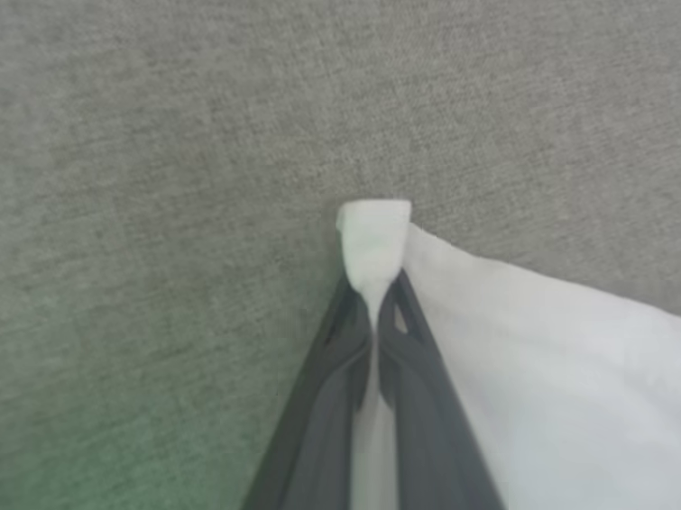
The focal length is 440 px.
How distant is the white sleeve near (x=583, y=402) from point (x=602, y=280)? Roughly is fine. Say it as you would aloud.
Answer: three centimetres
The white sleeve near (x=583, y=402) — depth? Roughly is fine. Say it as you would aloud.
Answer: ten centimetres
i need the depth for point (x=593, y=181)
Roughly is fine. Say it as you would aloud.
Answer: eleven centimetres
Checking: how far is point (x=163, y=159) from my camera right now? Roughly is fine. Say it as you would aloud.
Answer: nine centimetres
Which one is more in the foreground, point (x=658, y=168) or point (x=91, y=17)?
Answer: point (x=91, y=17)
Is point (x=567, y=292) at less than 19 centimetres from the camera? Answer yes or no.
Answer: yes
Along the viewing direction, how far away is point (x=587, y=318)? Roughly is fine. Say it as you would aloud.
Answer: ten centimetres
